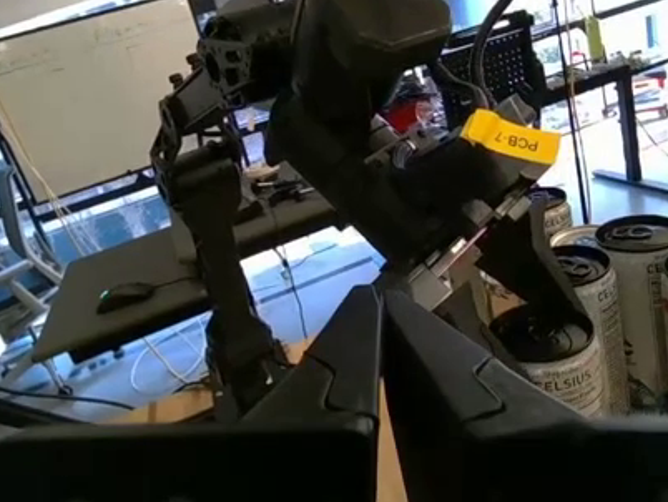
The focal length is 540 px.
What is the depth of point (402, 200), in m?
0.288
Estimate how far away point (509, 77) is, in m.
2.425
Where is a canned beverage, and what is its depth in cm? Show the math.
Pixel: (585, 260)
Edge pixels: (579, 246), (627, 388)
Span in pixels = √((627 − 579)² + (388 − 246)²) = 150 px
Physical span ≈ 9.7 cm
Distance = focal length × physical span ÷ span in pixels = 540 × 9.7 ÷ 150 = 34.9 cm
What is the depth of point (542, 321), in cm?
31.9
